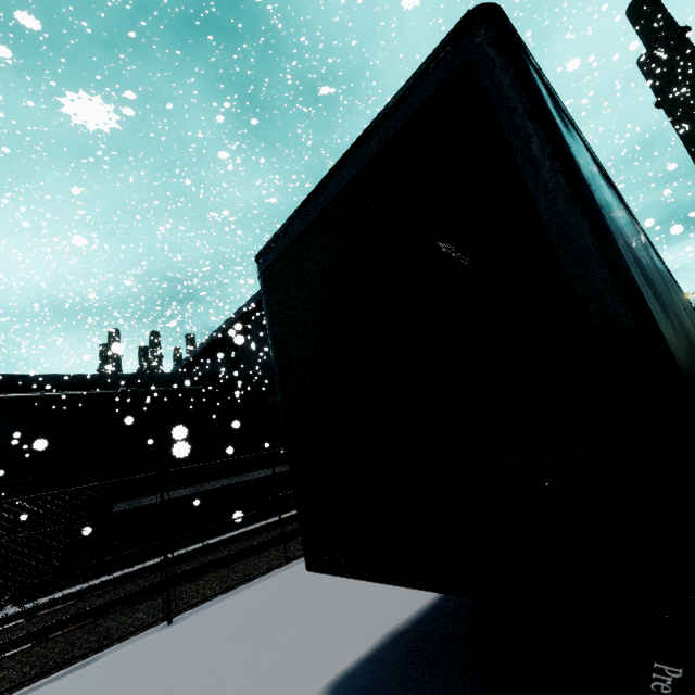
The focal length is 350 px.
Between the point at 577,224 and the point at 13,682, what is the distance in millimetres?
7329

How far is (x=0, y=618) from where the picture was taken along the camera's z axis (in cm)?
620

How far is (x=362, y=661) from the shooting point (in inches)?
114

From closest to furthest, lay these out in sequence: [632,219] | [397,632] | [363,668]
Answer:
[363,668], [397,632], [632,219]

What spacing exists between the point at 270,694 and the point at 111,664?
2218 mm

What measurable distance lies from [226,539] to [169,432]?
3.84m

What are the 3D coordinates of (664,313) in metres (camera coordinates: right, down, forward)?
(1.67, -0.18, 1.83)

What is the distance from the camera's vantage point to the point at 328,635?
442 centimetres

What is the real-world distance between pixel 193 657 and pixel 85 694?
1.05 meters

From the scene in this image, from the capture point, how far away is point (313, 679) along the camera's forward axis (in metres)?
3.62

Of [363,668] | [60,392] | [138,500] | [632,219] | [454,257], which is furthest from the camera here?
[60,392]

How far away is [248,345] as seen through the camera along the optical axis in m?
31.9

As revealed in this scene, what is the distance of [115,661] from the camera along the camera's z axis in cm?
425

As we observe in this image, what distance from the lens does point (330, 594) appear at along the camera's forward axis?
5.73 meters

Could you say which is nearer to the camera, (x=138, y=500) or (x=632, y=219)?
(x=632, y=219)

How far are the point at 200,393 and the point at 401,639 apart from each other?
93.3 feet

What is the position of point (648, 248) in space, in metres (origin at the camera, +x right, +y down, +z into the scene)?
(3.40, -1.12, 3.92)

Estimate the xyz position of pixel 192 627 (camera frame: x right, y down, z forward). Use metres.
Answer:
(-2.24, 4.05, 5.04)

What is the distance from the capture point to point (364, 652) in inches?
120

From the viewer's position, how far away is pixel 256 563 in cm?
691

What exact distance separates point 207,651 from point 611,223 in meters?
5.83

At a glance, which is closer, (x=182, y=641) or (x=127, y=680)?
(x=127, y=680)
